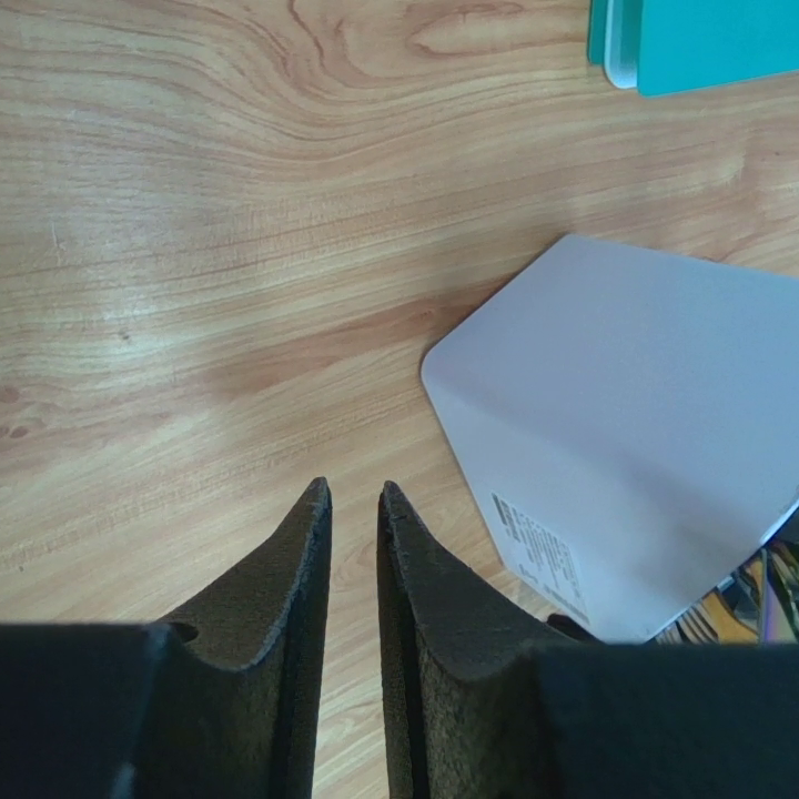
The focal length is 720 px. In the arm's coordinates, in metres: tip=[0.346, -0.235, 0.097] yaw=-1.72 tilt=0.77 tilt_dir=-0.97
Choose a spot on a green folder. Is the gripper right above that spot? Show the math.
Green folder: at (670, 46)
Where the gripper would land: (186, 377)
Gap right in the image: about 0.181 m
Gap up in the image: about 0.098 m
Image right, in the arm's axes = (cos(yaw), sin(yaw)) = (cos(-1.72), sin(-1.72)) = (-0.149, -0.989)
Image up, in the arm's axes = (-sin(yaw), cos(yaw)) = (0.989, -0.149)
Move = gap right * image right + gap up * image up = 0.181 * (-0.149, -0.989) + 0.098 * (0.989, -0.149) = (0.070, -0.194) m
New position = tip + move = (0.346, -0.235) + (0.070, -0.194) = (0.416, -0.429) m
Distance to move = sqrt(0.070^2 + (-0.194)^2) = 0.206 m
Lined up (within 0.02 m)? 0.206 >= 0.02, so no
